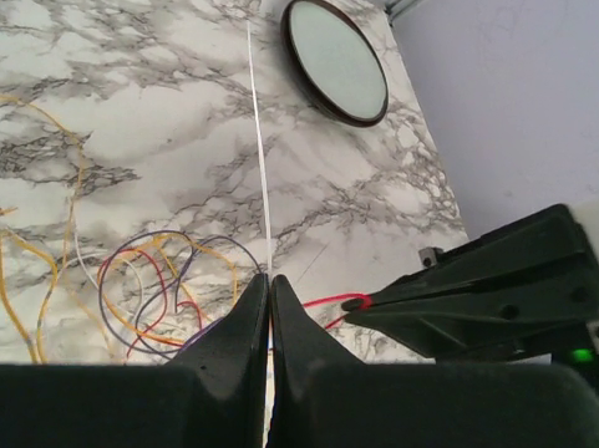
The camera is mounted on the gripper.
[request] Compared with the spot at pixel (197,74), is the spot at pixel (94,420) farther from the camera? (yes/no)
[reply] No
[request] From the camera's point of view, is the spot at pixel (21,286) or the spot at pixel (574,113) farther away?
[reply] The spot at pixel (574,113)
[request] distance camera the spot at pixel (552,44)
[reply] 775 millimeters
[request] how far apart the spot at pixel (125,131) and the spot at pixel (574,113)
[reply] 669 millimeters
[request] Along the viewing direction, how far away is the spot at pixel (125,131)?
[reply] 446 millimeters
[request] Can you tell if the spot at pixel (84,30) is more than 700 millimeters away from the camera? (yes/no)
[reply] No
